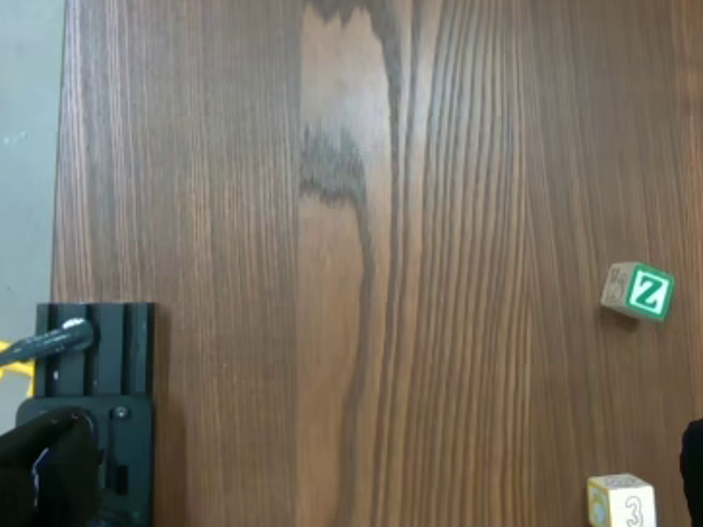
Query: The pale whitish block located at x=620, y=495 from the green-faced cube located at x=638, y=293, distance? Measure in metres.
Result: 0.123 m.
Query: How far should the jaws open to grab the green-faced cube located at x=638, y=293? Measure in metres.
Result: 0.040 m.
